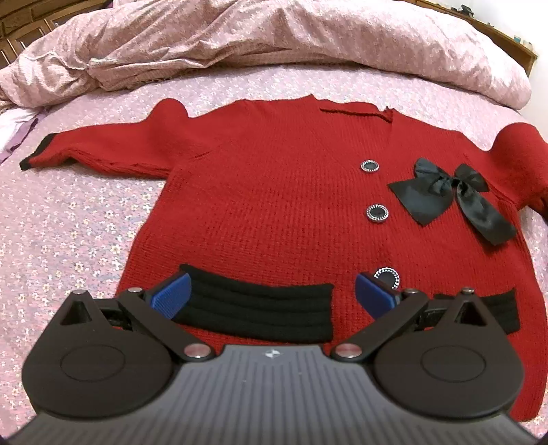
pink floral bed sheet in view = Yes.
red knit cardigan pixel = 274,191
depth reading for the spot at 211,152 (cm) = 31
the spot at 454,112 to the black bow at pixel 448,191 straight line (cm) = 30
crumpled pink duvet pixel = 274,44
